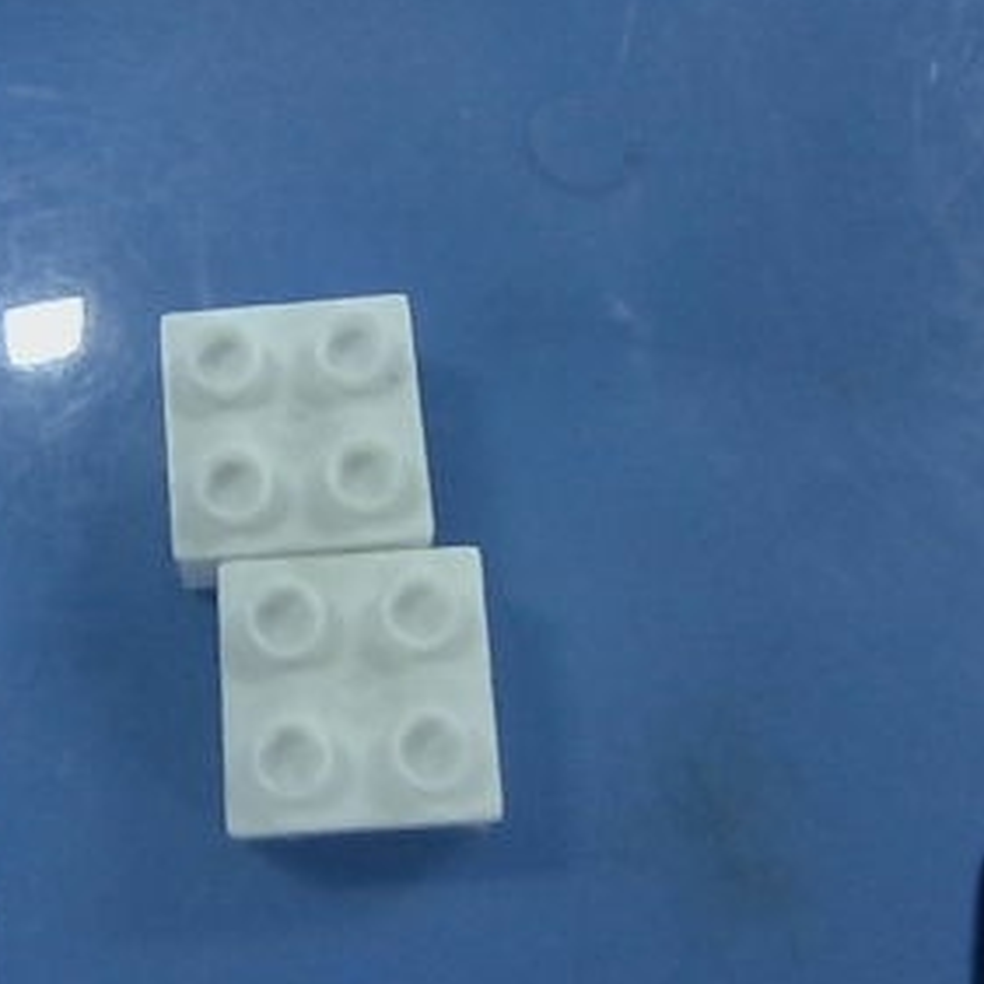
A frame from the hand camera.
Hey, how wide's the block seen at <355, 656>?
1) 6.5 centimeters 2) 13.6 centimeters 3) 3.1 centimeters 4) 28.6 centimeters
3
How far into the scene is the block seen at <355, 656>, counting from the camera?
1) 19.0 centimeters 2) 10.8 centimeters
1
